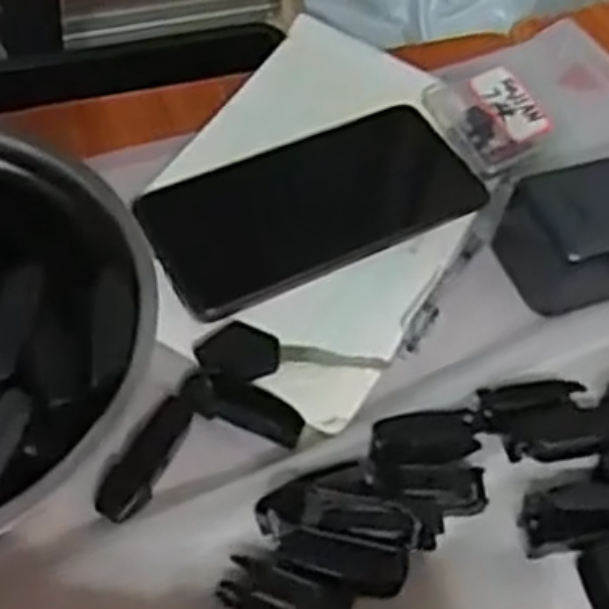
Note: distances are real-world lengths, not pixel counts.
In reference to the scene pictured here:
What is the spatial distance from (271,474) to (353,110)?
20.8cm

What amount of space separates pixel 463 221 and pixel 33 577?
256 millimetres

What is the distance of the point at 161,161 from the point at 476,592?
25.0cm

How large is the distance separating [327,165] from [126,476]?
19.4 cm

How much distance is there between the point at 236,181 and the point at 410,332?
0.117 metres

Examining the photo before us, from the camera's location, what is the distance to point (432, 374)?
445mm

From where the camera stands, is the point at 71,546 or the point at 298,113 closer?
the point at 71,546

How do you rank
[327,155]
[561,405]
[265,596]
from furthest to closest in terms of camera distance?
[327,155], [561,405], [265,596]

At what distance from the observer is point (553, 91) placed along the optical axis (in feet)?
1.868

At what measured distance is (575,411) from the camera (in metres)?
0.435

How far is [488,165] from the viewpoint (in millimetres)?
511

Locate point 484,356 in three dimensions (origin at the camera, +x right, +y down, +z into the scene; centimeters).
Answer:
(8.1, 2.3, 45.1)

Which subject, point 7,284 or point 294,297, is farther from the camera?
point 294,297

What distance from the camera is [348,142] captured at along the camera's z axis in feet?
1.685

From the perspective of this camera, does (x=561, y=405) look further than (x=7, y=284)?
Yes

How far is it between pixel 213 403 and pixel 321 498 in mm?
63

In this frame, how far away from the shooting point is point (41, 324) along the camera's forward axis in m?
0.385

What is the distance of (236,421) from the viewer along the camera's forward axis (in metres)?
0.424

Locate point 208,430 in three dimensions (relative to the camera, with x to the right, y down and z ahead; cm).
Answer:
(-4.0, 5.2, 42.1)

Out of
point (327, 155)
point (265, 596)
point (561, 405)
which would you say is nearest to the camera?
point (265, 596)

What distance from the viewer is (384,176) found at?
504 millimetres

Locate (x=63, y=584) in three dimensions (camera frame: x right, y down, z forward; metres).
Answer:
(-0.086, 0.099, 0.367)

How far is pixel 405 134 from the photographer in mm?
517
